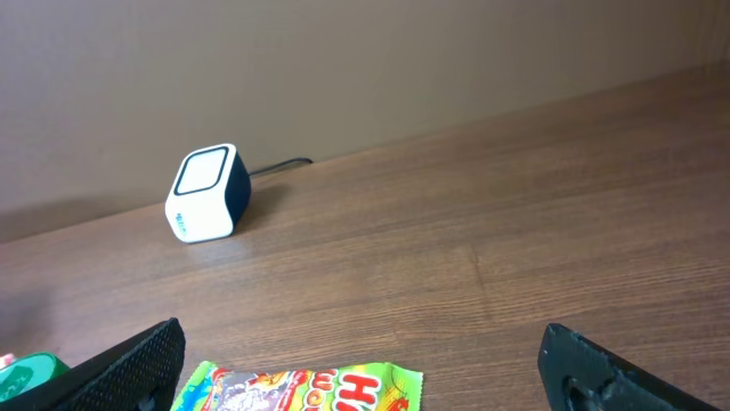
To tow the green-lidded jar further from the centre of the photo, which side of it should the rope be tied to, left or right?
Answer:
Left.
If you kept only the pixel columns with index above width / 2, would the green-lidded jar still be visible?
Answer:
No.
